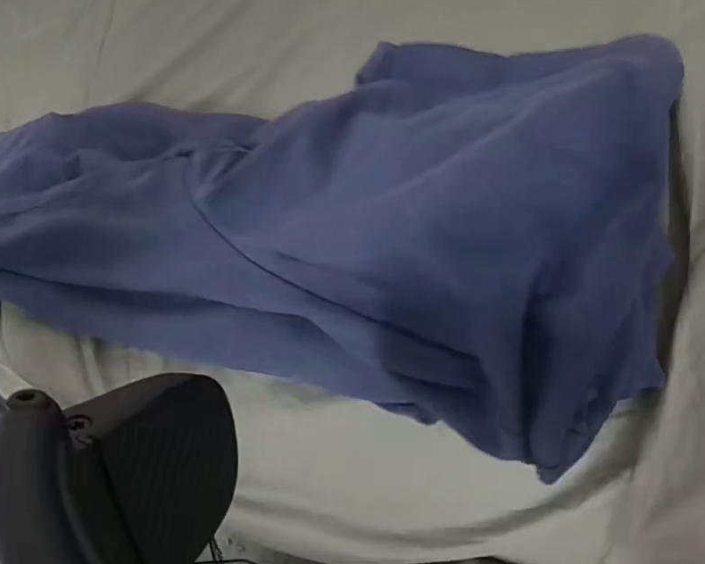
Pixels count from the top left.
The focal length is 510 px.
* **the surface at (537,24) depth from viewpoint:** 23.1cm.
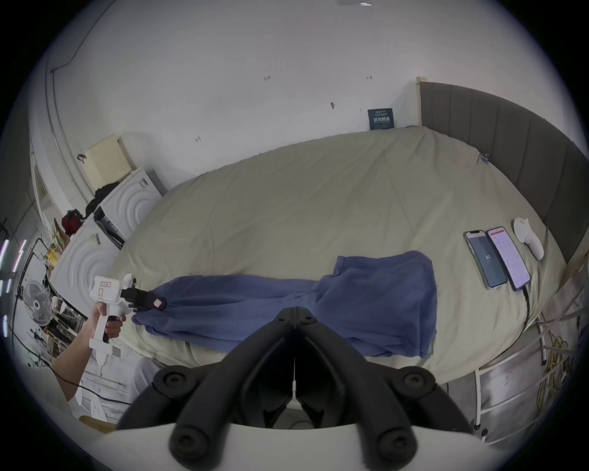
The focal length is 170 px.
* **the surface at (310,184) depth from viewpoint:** 55.4cm.
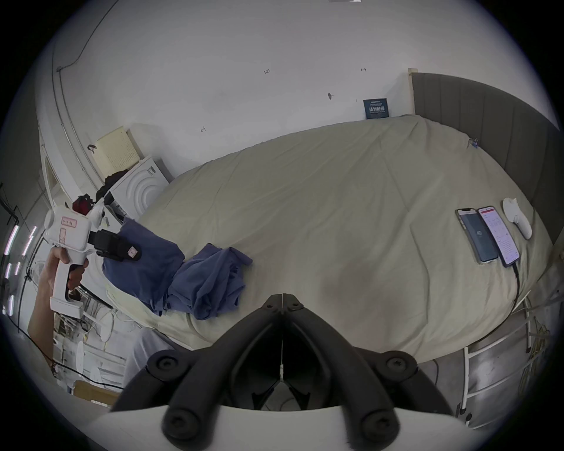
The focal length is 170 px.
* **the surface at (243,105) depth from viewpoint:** 96.6cm.
